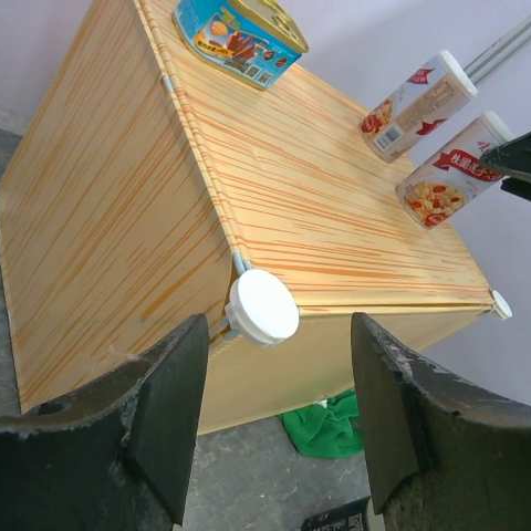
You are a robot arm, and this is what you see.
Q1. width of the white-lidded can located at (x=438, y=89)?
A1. About 6.3 centimeters

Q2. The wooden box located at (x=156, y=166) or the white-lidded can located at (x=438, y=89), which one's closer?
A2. The wooden box

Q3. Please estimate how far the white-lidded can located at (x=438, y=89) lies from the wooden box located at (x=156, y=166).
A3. About 34.2 centimeters

